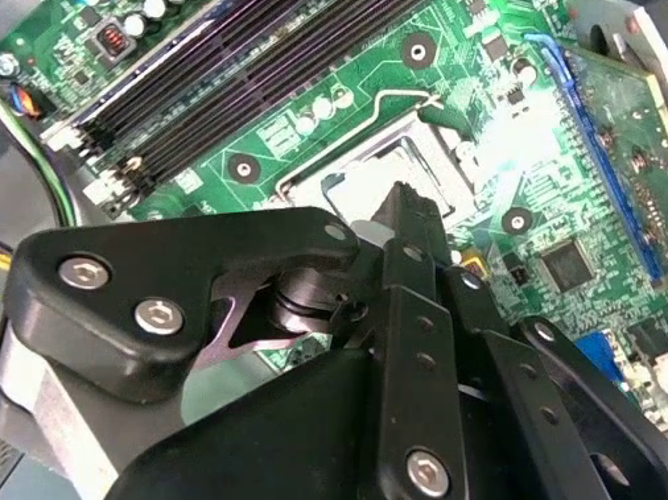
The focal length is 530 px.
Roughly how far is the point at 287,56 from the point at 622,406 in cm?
14.0

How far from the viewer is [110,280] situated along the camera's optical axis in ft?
0.25

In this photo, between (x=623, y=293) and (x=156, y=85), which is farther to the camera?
(x=623, y=293)

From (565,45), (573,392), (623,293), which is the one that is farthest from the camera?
(623,293)

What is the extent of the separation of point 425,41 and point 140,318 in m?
0.14

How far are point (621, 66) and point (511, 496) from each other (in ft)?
0.32

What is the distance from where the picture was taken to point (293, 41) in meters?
0.17

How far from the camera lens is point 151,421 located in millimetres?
72

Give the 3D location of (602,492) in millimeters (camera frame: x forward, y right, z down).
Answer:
(71, 38, 34)

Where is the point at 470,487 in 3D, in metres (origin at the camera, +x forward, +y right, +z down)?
(0.070, 0.019, 0.033)

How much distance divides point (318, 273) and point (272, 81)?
0.09 meters

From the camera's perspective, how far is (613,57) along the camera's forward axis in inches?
5.05

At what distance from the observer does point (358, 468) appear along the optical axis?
0.216ft

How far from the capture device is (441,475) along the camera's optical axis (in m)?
0.06

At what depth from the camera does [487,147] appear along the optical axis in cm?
18.6

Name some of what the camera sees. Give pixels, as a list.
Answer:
- wire lever (399,93)

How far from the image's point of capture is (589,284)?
0.693 feet

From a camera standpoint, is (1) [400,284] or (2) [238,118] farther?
(2) [238,118]
